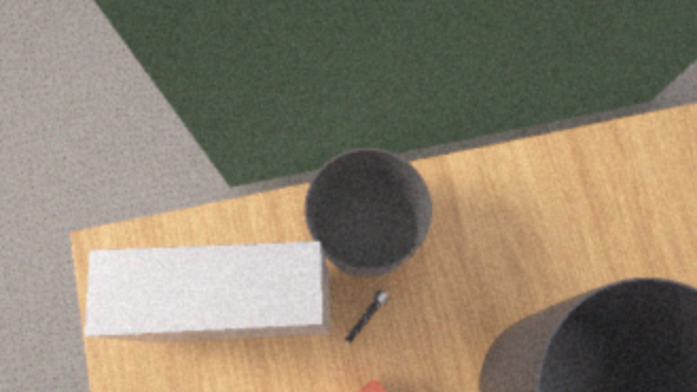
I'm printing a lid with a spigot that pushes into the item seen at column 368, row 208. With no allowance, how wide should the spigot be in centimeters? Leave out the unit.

8.5

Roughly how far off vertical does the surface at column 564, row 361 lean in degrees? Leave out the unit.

90

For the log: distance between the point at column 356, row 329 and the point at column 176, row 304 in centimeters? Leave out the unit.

13.6

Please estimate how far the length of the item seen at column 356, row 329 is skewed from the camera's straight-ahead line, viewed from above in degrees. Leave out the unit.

42

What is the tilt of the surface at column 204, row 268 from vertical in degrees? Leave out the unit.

90

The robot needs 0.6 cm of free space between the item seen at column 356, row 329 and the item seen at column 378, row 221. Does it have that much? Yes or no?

Yes.

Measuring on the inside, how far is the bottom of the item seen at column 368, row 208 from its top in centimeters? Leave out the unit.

5.0

